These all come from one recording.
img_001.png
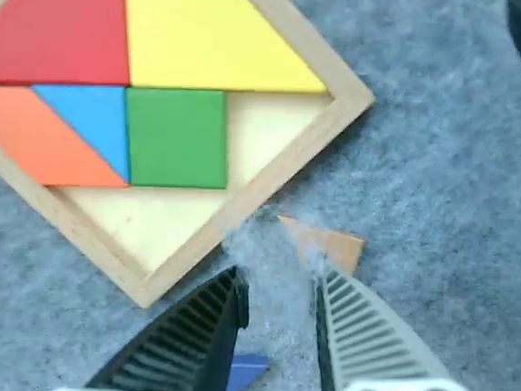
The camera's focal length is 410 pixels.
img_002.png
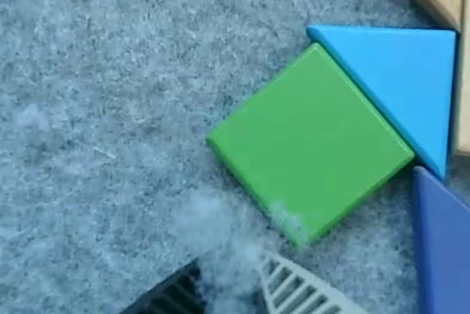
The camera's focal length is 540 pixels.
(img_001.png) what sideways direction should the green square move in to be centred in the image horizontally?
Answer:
right
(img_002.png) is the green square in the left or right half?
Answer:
right
